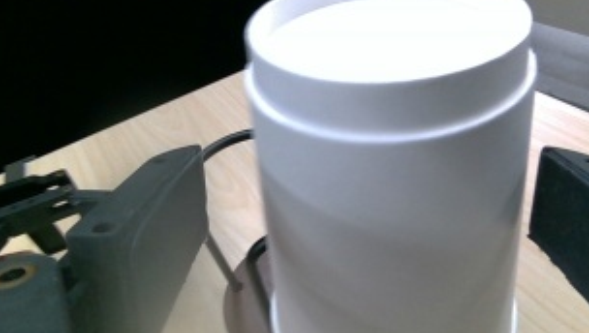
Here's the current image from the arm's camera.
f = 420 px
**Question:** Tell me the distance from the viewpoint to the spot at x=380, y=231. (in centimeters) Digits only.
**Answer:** 9

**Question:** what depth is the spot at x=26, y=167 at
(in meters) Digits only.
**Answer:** 0.51

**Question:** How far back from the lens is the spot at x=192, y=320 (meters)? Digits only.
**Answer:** 0.33

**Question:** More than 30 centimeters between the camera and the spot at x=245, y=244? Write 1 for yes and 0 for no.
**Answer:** 1

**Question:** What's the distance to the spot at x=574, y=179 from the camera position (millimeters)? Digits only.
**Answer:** 79

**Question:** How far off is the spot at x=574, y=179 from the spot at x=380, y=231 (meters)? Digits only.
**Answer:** 0.04

